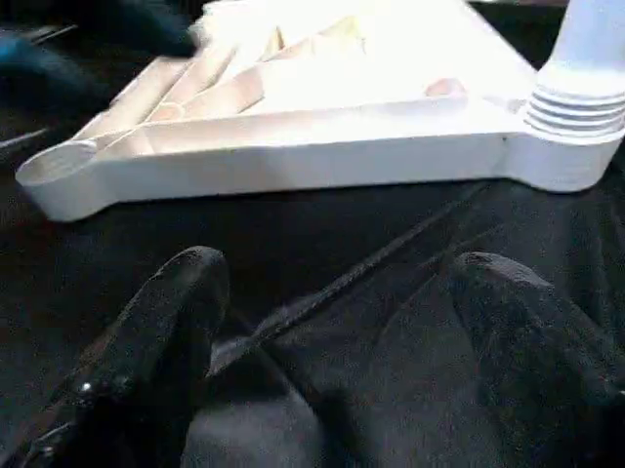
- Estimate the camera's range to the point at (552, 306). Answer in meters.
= 0.068
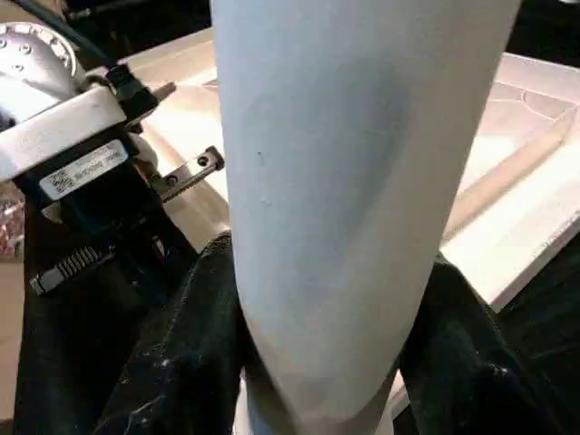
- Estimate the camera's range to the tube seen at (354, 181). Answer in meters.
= 0.049
